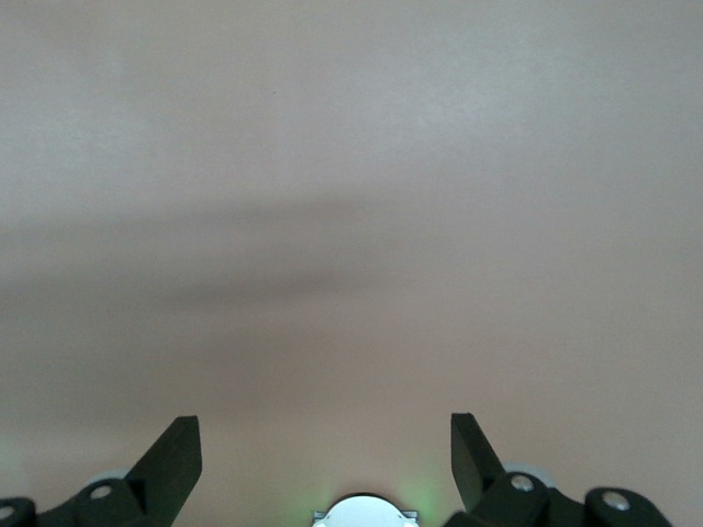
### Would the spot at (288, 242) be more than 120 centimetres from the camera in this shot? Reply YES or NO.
NO

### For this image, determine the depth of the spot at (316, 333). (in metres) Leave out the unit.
0.669

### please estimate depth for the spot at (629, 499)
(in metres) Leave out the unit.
0.093

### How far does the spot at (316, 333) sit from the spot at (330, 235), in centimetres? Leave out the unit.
15.8

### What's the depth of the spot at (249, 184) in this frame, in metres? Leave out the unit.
0.611

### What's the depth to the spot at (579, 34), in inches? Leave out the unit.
21.0

